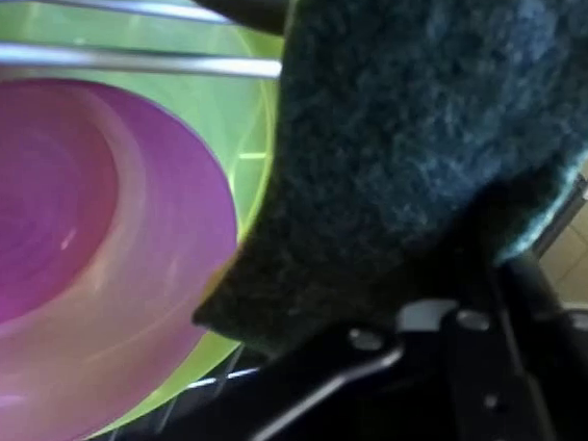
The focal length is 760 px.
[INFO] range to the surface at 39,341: 269 millimetres
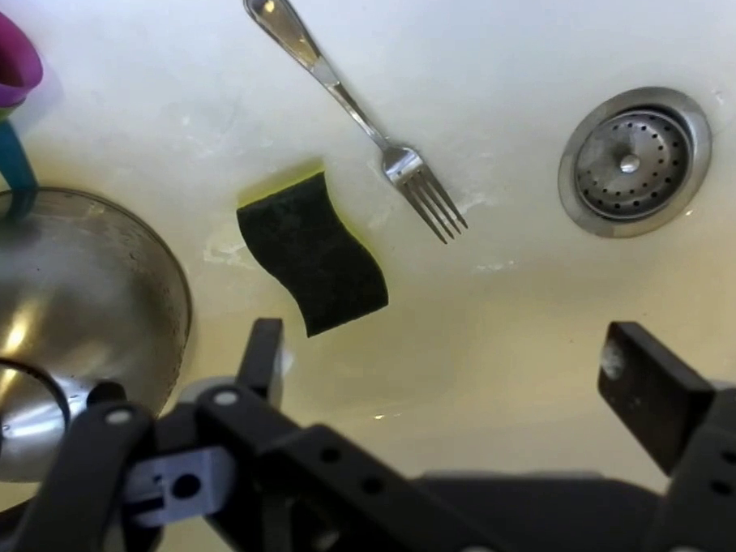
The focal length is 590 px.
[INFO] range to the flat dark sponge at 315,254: 428 millimetres
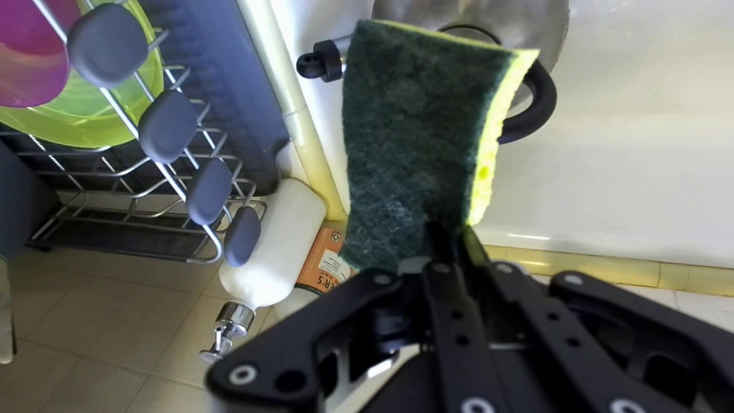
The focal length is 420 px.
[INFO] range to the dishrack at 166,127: 290 millimetres
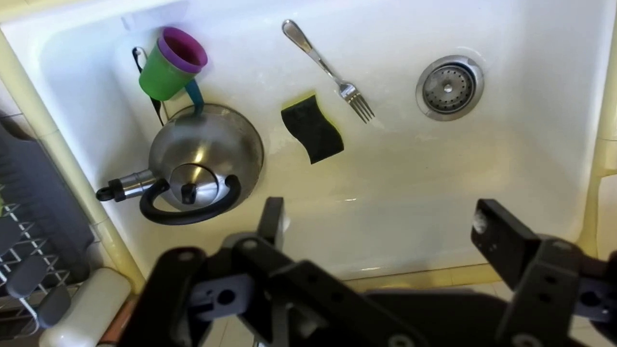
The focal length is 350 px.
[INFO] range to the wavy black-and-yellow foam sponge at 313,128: 625 millimetres
